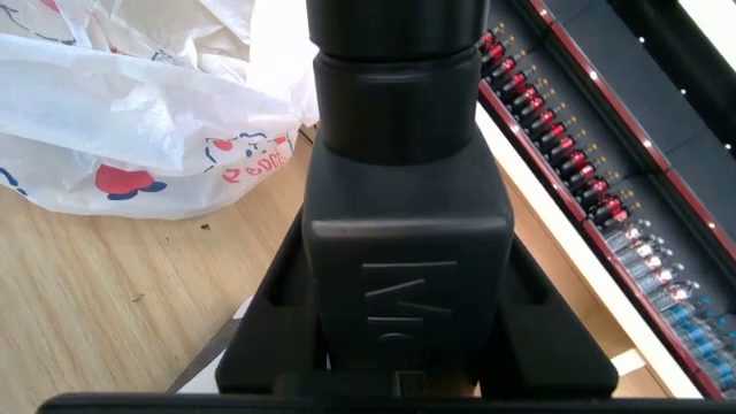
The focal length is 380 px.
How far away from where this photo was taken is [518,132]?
1.59 m

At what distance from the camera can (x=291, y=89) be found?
0.24 m

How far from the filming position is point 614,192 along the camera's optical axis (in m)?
1.55

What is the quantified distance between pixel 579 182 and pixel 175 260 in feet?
5.48

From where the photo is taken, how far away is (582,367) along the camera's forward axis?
66 mm

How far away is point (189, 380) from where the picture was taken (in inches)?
5.38

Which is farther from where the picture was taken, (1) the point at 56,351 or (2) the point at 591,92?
(2) the point at 591,92

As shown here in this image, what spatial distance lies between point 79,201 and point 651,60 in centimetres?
201.1

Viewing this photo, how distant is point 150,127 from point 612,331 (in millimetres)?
428

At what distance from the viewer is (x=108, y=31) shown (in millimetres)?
263

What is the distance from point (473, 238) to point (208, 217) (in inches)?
8.02

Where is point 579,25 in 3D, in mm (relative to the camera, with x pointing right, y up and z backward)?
(886, 760, -1558)

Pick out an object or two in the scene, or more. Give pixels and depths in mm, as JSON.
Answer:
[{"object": "bag", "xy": [127, 104], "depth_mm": 153}]

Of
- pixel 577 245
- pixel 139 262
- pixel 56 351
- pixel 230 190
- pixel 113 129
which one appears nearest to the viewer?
pixel 56 351

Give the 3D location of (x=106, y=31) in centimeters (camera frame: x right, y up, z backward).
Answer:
(-18.1, 12.3, -26.0)

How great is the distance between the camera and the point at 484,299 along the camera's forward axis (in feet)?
0.23

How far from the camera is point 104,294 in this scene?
152 millimetres

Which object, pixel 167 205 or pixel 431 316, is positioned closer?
pixel 431 316
